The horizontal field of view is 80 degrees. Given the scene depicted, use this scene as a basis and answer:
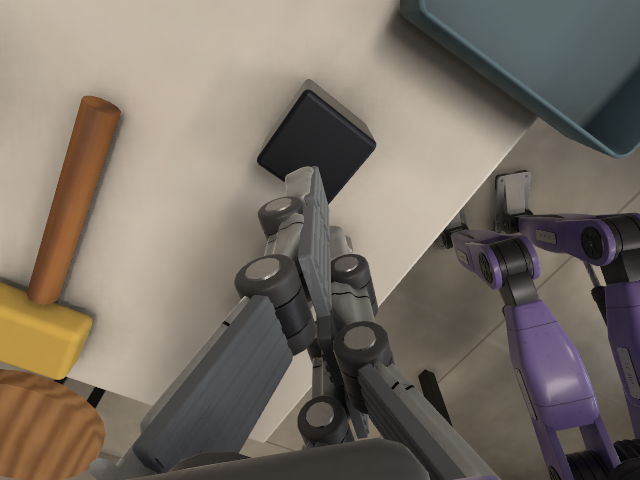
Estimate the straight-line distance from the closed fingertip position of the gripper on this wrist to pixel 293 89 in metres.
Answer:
0.187

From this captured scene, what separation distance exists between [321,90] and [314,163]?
0.057 meters

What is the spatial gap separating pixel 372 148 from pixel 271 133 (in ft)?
0.238

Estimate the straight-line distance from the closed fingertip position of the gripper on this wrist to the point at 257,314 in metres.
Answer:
0.077

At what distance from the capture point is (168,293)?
1.253 feet

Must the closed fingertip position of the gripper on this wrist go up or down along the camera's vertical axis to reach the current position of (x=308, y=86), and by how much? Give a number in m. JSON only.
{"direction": "up", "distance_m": 0.110}

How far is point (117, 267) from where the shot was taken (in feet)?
1.201

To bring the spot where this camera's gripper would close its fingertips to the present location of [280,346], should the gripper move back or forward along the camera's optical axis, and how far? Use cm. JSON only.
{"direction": "back", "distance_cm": 6.9}

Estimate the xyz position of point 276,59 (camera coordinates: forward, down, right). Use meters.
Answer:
(0.281, -0.132, -0.032)

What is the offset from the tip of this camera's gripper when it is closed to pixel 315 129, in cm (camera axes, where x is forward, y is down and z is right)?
(9.3, -8.2, -0.7)

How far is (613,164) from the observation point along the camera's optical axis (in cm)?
116.0

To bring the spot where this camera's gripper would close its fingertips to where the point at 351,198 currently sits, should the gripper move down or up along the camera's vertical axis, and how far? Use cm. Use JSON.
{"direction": "up", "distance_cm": 4.7}

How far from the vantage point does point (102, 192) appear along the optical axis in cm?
32.9

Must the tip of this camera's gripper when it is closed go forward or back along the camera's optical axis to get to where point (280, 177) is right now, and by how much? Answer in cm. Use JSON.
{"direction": "forward", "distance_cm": 10.9}

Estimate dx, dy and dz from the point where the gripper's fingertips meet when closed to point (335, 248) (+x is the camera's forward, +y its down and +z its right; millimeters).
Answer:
(-9, -7, 2)

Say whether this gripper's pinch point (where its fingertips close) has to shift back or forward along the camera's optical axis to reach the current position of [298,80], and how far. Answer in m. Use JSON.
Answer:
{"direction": "forward", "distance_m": 0.134}

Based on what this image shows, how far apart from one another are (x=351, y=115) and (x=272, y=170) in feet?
0.237

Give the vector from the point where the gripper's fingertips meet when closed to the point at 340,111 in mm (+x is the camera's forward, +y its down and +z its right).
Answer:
(99, -95, 10)

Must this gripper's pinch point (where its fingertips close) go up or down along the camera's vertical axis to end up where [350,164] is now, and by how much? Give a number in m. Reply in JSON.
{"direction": "up", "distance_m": 0.061}

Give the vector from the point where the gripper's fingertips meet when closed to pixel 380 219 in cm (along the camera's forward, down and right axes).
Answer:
(19.2, -2.9, 5.1)
